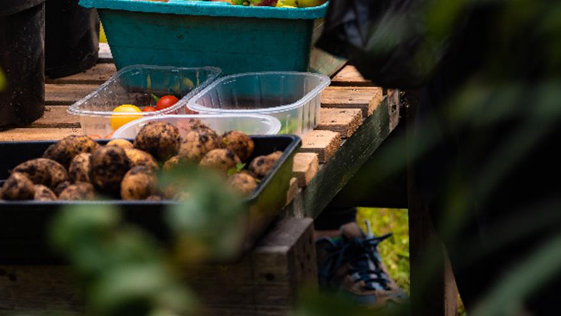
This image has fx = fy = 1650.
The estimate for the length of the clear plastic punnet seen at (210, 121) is 0.20 m.
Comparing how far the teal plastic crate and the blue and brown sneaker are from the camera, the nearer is the teal plastic crate.
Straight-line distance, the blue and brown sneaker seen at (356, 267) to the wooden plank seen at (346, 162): 0.79 m.
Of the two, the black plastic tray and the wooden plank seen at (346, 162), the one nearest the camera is the black plastic tray.
